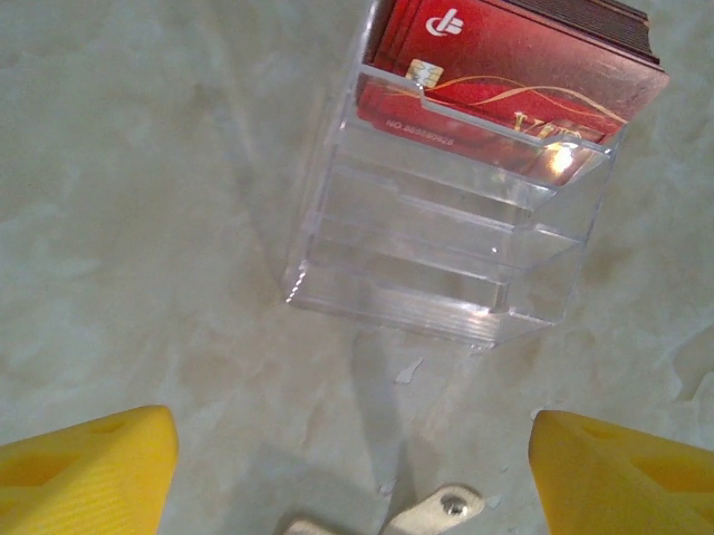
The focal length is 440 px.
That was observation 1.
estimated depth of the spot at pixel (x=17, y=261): 17.3 centimetres.
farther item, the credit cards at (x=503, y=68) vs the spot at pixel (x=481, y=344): The spot at pixel (x=481, y=344).
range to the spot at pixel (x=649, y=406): 23.2 centimetres.
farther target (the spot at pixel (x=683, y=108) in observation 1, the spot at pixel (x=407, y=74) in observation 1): The spot at pixel (x=683, y=108) in observation 1.
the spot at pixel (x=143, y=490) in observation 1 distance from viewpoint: 8.2 centimetres.
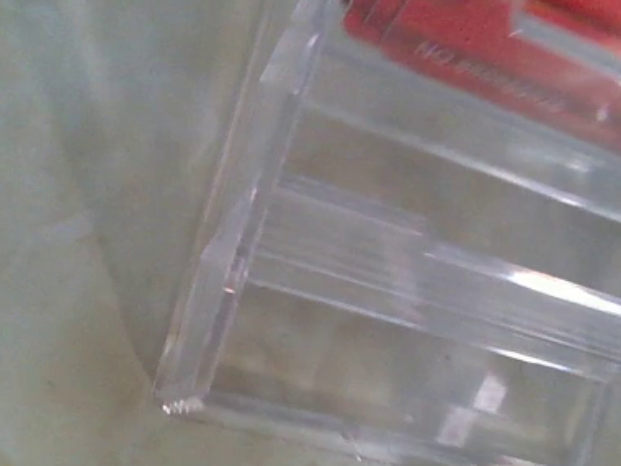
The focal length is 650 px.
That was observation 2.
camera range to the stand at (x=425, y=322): 14.5 centimetres.
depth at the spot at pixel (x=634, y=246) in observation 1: 23.0 centimetres.
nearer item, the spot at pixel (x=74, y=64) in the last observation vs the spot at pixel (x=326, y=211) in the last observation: The spot at pixel (x=326, y=211) in the last observation.
